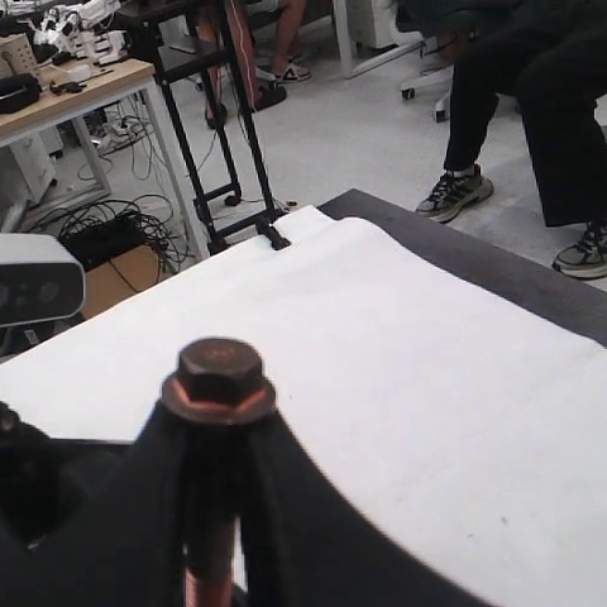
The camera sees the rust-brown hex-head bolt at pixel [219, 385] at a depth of 0.10 meters.
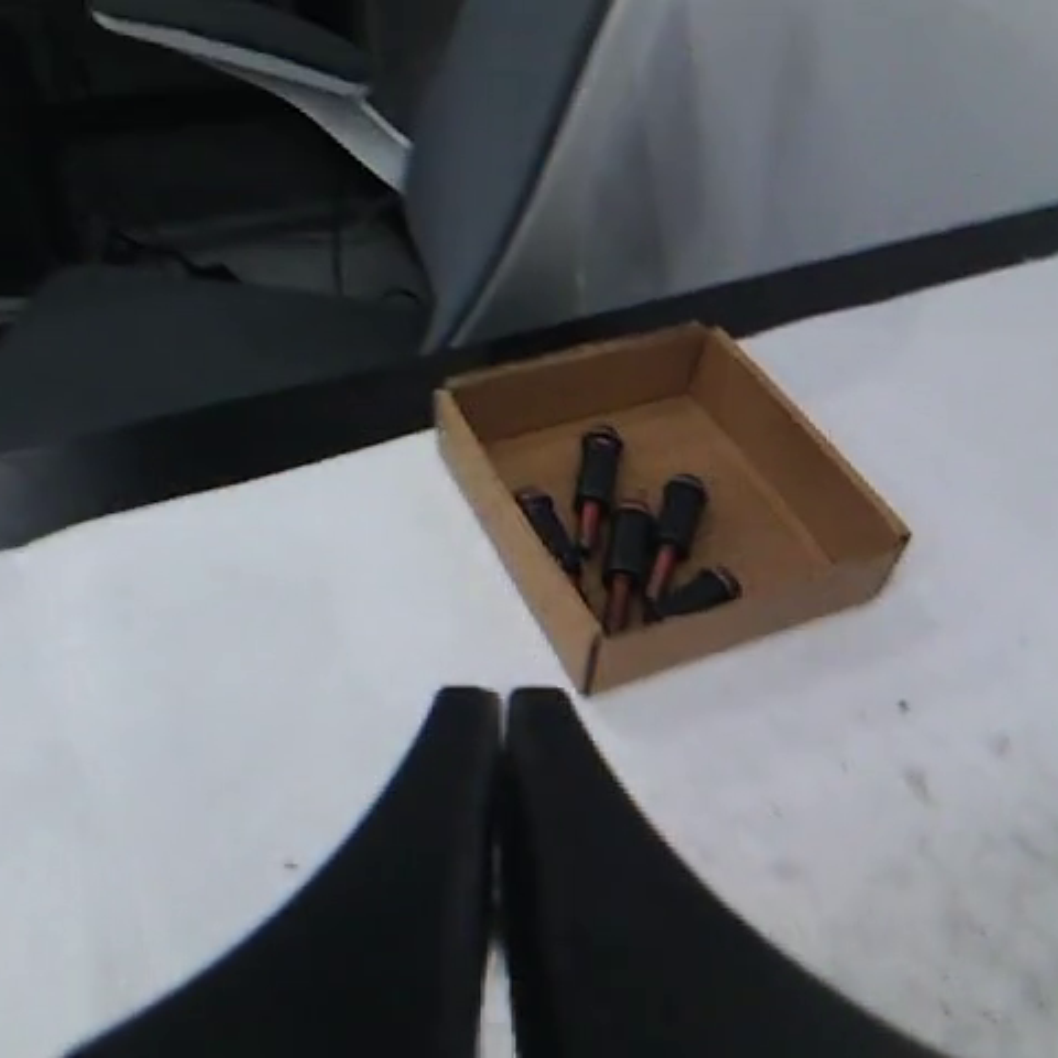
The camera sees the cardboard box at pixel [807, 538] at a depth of 0.49 meters.
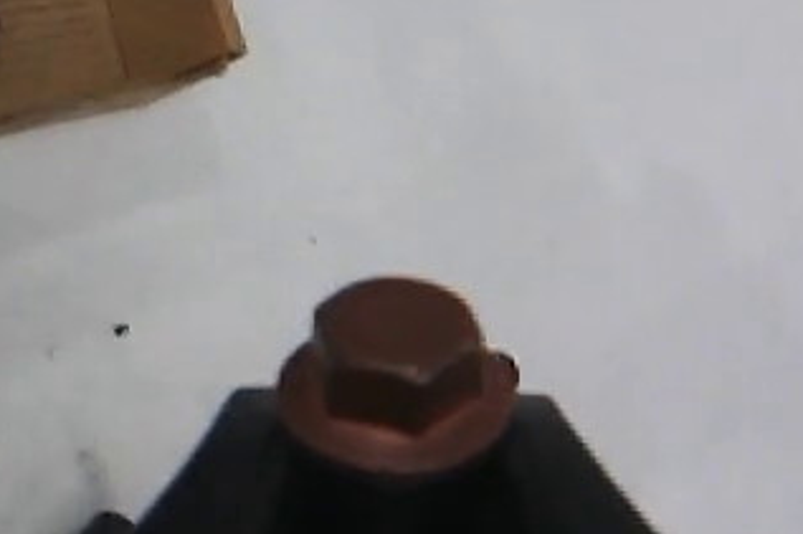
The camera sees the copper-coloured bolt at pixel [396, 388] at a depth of 0.10 meters.
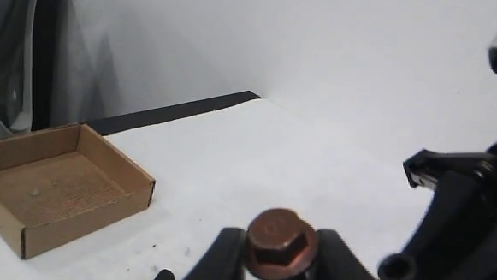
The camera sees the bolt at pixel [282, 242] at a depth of 0.10 meters.
